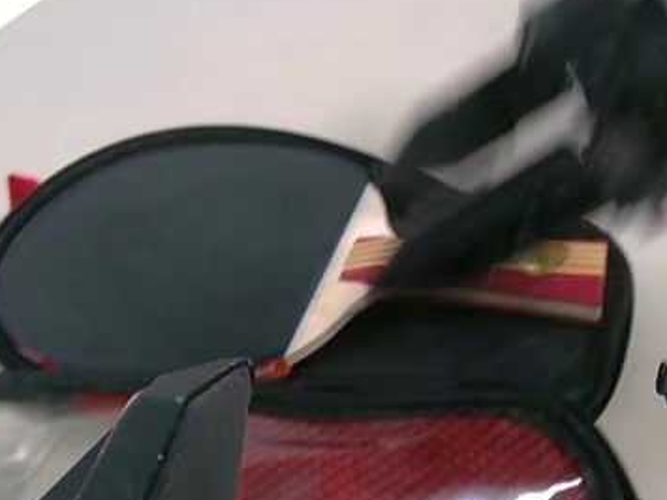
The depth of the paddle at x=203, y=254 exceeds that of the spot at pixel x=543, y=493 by 12.7 centimetres.
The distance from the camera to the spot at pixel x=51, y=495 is 6.8 centimetres.
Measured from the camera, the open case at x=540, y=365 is 24.6 centimetres away.
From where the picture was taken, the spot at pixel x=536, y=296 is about 25.9 centimetres away.
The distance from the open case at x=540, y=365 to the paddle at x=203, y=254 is 15.4 centimetres.
